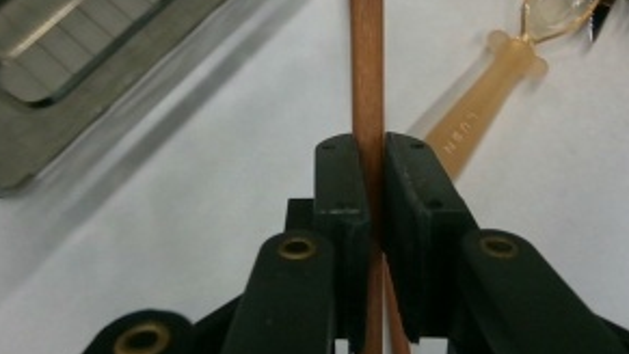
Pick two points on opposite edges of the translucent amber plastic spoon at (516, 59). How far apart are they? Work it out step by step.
Real size: about 2.4 cm
Endpoints: (489, 38), (535, 74)
Size in the image = sqrt((535 - 489)^2 + (74 - 38)^2) = 58 px
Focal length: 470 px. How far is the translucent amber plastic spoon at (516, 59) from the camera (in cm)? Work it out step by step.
Depth = focal length * real size / size in the image = 470 * 2.4 / 58 = 19.4 cm
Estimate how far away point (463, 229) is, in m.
0.075
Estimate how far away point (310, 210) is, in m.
0.087
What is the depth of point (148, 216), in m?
0.169
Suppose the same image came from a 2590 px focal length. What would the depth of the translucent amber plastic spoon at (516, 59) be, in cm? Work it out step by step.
Depth = focal length * real size / size in the image = 2590 * 2.4 / 58 = 107.2 cm
